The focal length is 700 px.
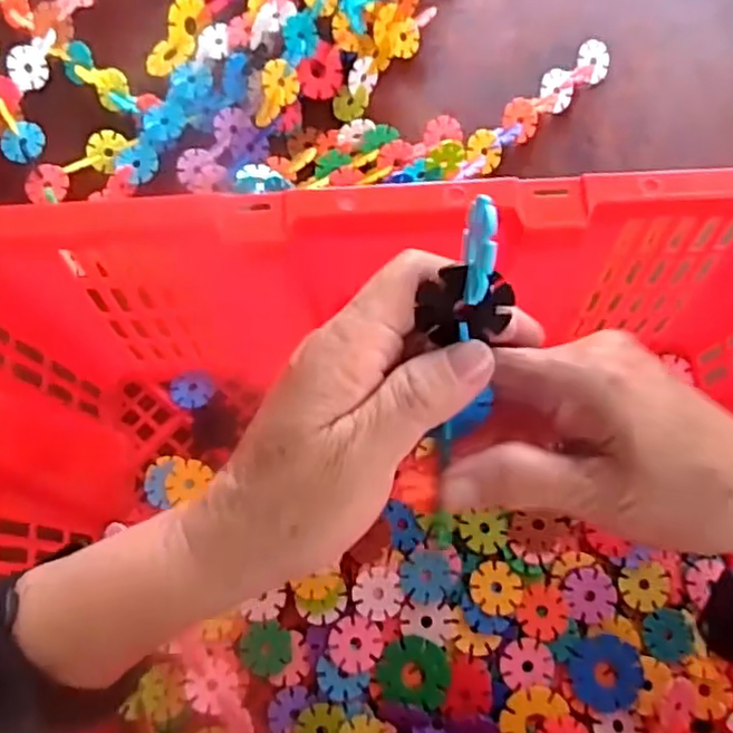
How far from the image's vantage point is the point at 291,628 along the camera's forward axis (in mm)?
424

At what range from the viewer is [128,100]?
54.8 centimetres

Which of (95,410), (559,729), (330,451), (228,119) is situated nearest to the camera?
(330,451)

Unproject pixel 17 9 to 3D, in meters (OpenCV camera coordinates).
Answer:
(-0.289, -0.295, 0.580)

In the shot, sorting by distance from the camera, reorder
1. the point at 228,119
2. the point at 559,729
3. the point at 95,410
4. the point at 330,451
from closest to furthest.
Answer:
the point at 330,451 → the point at 559,729 → the point at 95,410 → the point at 228,119

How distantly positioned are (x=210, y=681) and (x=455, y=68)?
0.493 metres

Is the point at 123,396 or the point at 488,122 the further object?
the point at 488,122

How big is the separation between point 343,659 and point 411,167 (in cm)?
34.1

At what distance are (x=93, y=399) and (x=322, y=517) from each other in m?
0.318

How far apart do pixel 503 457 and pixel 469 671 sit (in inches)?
9.12

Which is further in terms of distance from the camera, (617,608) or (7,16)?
(7,16)

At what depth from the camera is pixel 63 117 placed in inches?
21.72

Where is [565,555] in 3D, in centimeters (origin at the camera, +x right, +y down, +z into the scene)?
(12.3, 11.7, 42.9)

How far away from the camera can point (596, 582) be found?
1.383 feet

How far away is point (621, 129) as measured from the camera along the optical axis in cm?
55.6

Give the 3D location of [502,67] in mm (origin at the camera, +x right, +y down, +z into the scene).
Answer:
(112, -245, 578)

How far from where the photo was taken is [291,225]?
0.353 metres

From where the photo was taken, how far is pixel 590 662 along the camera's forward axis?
0.408 m

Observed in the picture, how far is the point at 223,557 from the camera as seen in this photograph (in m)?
0.212

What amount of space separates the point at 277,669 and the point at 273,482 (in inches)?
10.15

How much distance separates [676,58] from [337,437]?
519 mm

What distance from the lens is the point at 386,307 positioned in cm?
21.8
